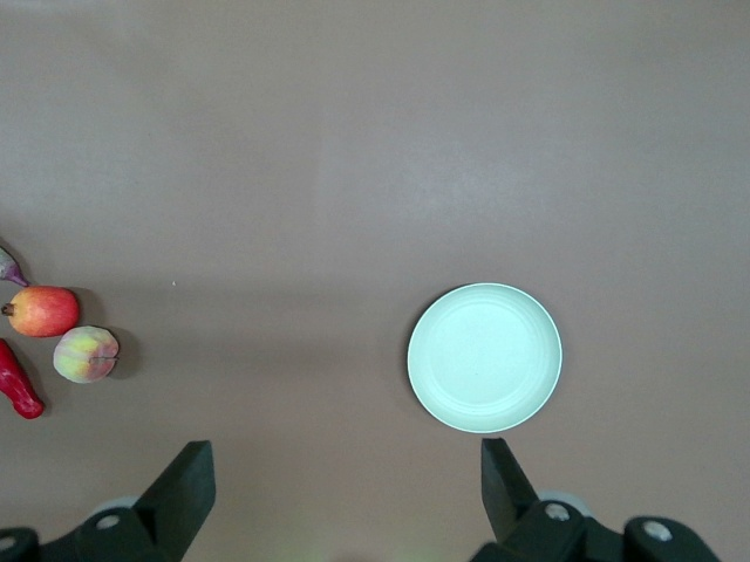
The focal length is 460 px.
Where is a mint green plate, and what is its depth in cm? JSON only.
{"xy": [485, 348], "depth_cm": 66.9}
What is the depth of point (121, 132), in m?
0.641
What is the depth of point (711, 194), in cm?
64.1
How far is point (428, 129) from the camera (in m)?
0.635
